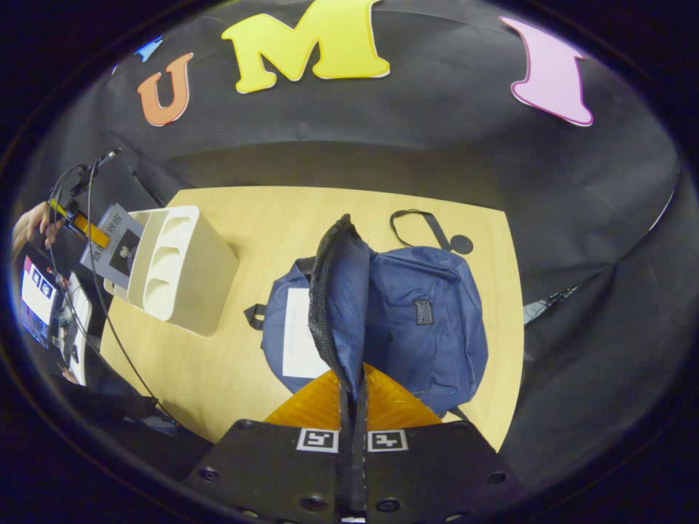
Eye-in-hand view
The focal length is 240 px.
For the spot at (413, 218) and the spot at (494, 300), which is farther from the camera?
The spot at (413, 218).
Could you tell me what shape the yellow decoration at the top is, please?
It is shaped like the letter M.
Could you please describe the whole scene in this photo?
A gripper is reaching over a light wooden table and holding part of a navy blue backpack. A cream-coloured container stands to the left, with a hand holding another gripper-like device beyond it. Black material covers the background, with large colourful letters on it.
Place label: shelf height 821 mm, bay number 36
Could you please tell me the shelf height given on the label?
821 mm
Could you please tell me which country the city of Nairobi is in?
Kenya
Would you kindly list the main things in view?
Backpack, table, cream container, gripper, hand, colourful letters
Find the depth of the schoolbag at (421, 313).
About 404 mm.
